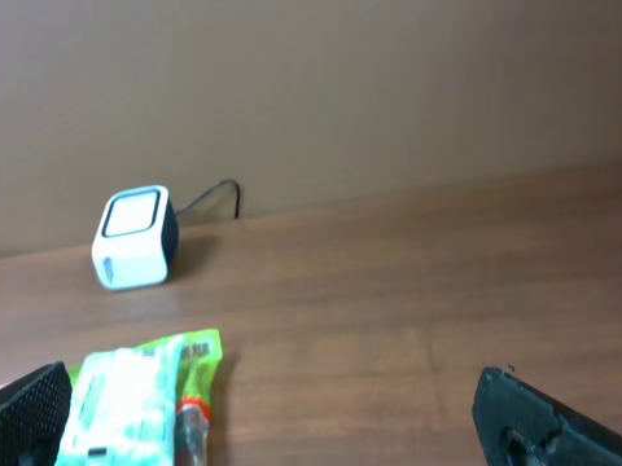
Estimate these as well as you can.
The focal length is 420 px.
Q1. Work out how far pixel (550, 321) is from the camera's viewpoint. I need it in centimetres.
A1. Pixel (550, 321) sits about 35.3 cm away.

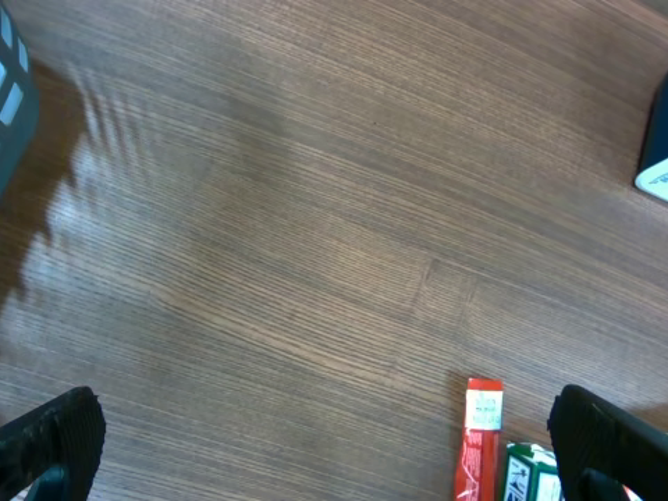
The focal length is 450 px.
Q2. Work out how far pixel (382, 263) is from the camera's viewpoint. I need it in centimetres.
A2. Pixel (382, 263) sits about 31.3 cm away.

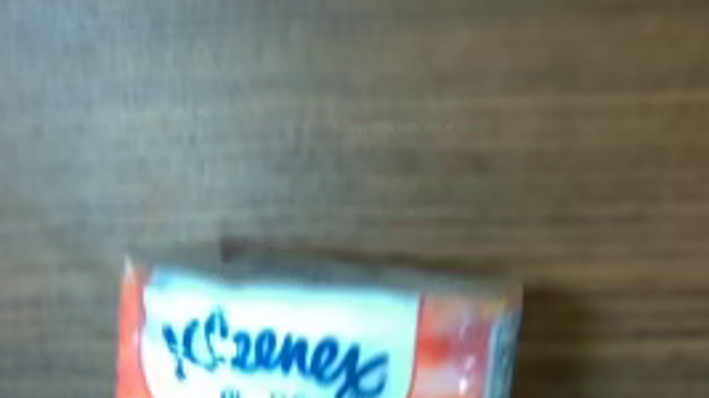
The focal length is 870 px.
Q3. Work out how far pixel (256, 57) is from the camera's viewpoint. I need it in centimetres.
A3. Pixel (256, 57) sits about 14.6 cm away.

